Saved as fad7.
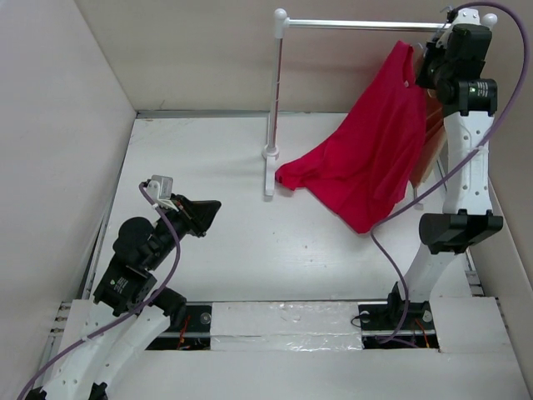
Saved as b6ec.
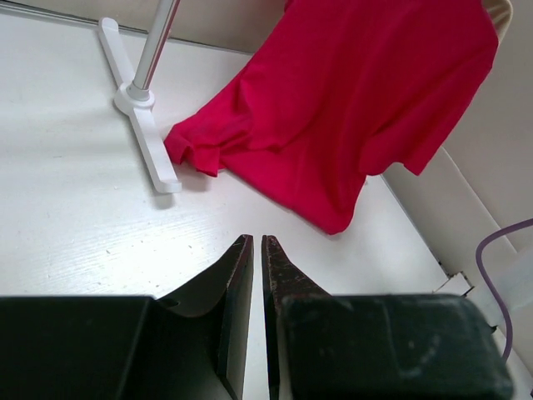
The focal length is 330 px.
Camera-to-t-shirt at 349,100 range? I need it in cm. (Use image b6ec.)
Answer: 58.9 centimeters
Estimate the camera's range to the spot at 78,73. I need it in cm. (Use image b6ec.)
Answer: 50.2 centimeters
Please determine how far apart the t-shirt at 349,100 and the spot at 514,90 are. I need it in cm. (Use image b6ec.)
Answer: 37.1 centimeters
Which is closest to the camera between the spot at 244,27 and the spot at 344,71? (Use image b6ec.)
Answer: The spot at 344,71
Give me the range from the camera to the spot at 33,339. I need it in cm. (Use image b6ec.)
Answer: 3.2 centimeters
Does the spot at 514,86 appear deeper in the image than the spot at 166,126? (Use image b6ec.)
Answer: Yes
